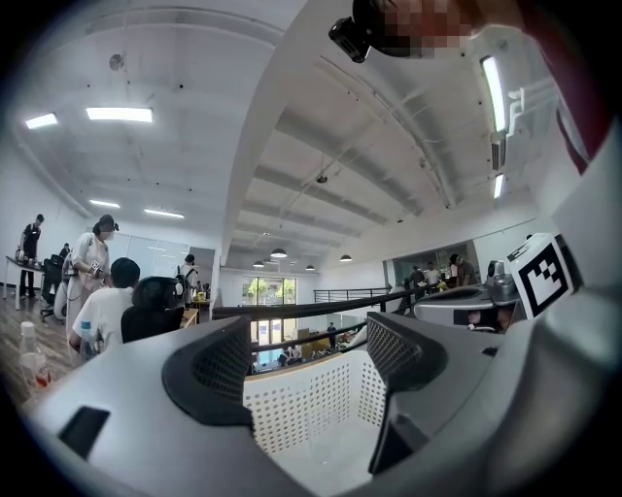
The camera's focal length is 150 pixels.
Question: Report the depth difference of the point at [364, 203] with respect to the point at [363, 377]. Report lengths in m. Round it. Use a full sentence.
Answer: The offset in depth of the point at [364, 203] relative to the point at [363, 377] is 4.2 metres.

Question: What's the depth of the point at [336, 147] in this frame? Report lengths in m. Round it. Use a full sentence.
Answer: From the lens, the point at [336, 147] is about 2.5 metres away.

Question: Camera-to-point at [300, 321] range? Report lengths in m. Round it. Use a full sentence.
Answer: The point at [300, 321] is at a depth of 7.6 metres.

Question: Is the camera more than 1 metre away from the point at [225, 176]? True or false?
Answer: true

Question: What distance is the point at [327, 214] from the camera at? Report lengths in m. Round it. Use a full sentence.
Answer: The distance from the camera to the point at [327, 214] is 5.1 metres.

Question: In this picture, how far from the camera is the point at [411, 184]? Report lengths in m. Round it. Use a full sentence.
Answer: The point at [411, 184] is at a depth of 3.3 metres.

